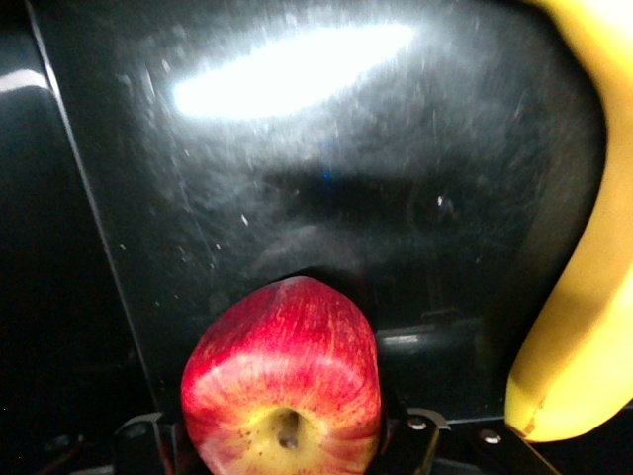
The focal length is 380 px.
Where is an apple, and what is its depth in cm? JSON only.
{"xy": [282, 392], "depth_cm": 11.3}
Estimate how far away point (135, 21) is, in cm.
14.2
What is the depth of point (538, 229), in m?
0.158
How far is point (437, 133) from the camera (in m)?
0.149
